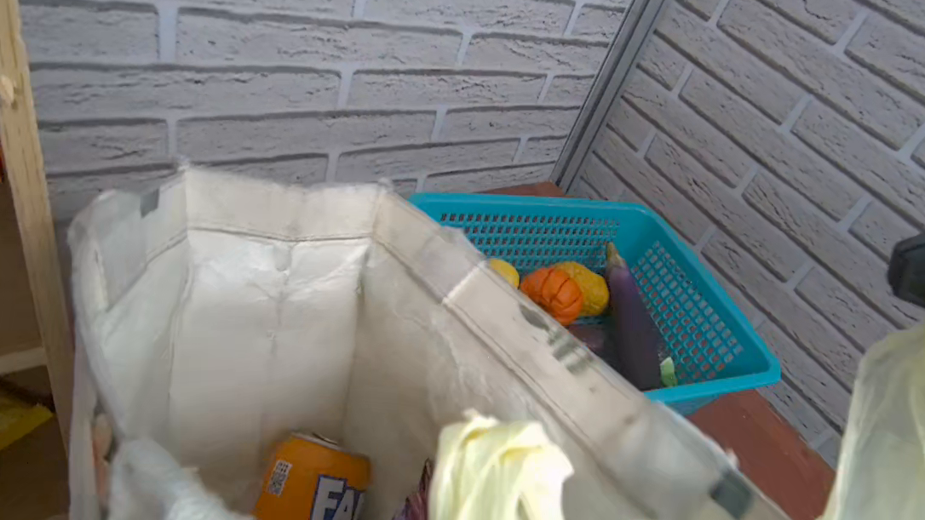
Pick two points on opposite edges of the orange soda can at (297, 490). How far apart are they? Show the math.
True span ≈ 6.0 cm
Edges: (261, 480), (360, 509)
Span in pixels = √((360 - 261)² + (509 - 480)²) = 103 px
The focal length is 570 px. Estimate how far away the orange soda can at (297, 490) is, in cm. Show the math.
Depth = focal length × true span / span in pixels = 570 × 6.0 / 103 = 33.2 cm
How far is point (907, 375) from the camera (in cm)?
18.2
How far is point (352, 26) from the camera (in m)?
0.577
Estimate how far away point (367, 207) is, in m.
0.318
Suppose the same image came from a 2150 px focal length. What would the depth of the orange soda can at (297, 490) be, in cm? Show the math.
Depth = focal length × true span / span in pixels = 2150 × 6.0 / 103 = 125.2 cm
